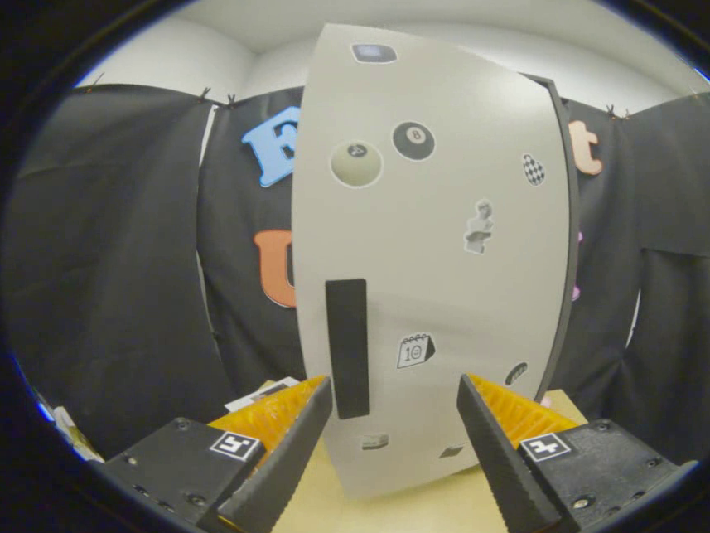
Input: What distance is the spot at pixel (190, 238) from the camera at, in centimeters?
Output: 91.6 cm.
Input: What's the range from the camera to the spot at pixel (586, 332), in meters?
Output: 0.752 m.
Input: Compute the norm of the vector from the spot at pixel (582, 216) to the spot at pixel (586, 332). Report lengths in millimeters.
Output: 530 mm.
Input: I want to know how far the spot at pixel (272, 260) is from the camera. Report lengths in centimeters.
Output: 89.6 cm.
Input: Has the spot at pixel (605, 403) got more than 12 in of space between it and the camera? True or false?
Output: True.
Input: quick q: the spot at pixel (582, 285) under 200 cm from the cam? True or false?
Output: True.
